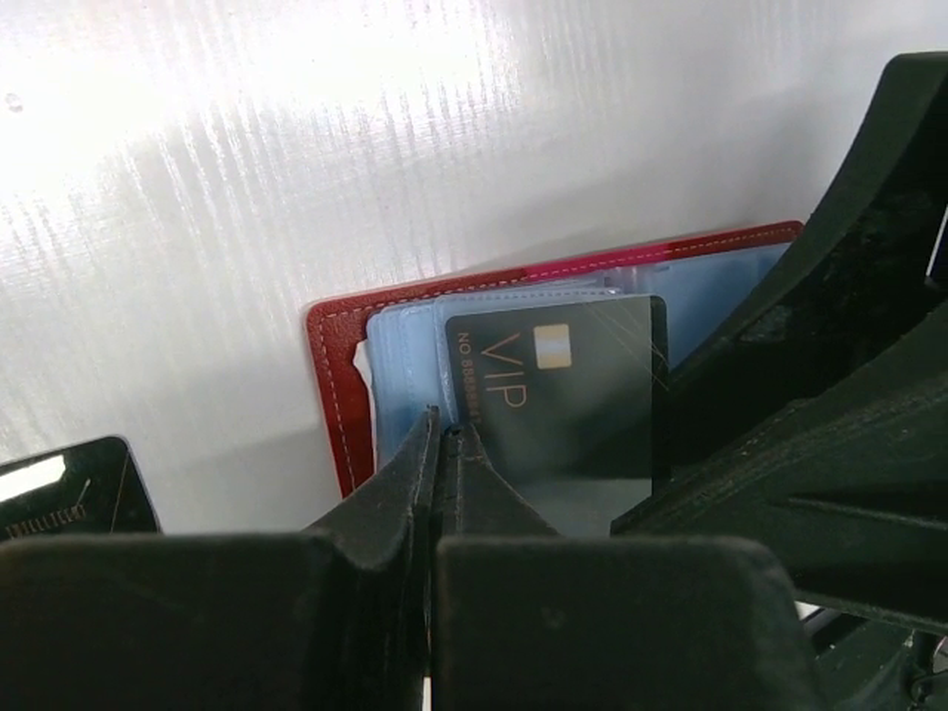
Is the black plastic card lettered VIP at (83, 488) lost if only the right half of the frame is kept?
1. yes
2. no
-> 1.
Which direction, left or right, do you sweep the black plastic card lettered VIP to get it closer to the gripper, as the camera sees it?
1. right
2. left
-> 1.
